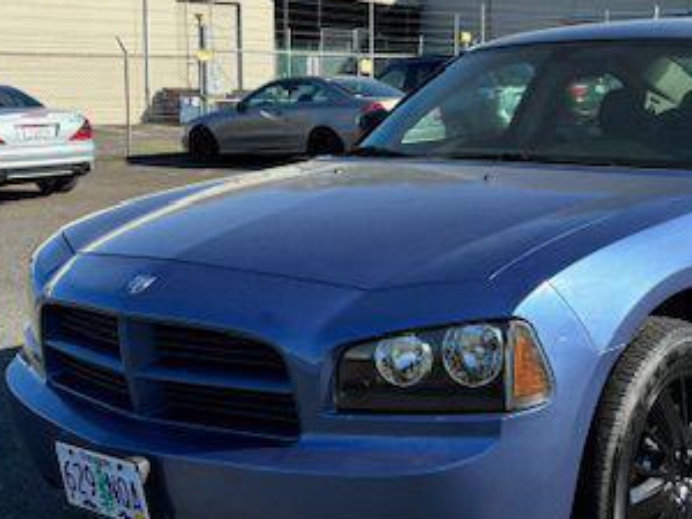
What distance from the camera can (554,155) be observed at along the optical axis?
373 cm

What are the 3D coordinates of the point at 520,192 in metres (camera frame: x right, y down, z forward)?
(0.50, -0.19, 3.19)

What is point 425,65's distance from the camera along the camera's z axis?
1697 centimetres

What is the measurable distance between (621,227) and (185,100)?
2263cm

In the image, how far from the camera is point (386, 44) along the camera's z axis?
132ft

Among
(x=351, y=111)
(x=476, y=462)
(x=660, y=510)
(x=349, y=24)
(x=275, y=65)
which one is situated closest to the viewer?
(x=476, y=462)

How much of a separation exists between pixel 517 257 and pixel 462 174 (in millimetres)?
1025

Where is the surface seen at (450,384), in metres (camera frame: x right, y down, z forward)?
(0.23, 0.27, 2.43)

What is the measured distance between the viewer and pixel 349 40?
1456 inches

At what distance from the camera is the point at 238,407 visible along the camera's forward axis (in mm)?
2656

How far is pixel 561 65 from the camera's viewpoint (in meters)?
4.10

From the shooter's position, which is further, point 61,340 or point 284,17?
point 284,17

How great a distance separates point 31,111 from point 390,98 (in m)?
5.00

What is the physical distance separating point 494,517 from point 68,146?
11227 mm

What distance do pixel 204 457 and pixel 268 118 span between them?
14.0 meters

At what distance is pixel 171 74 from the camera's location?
28.5 m

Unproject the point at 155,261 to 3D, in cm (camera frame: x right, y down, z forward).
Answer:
(-48, 0, 296)

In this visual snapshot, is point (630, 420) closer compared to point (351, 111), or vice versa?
point (630, 420)

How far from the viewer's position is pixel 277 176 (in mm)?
3960

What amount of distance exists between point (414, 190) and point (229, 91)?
25.6m

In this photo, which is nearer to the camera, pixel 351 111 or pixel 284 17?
pixel 351 111

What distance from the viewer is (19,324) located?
256 inches

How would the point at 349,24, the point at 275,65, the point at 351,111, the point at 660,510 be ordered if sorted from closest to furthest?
the point at 660,510
the point at 351,111
the point at 275,65
the point at 349,24
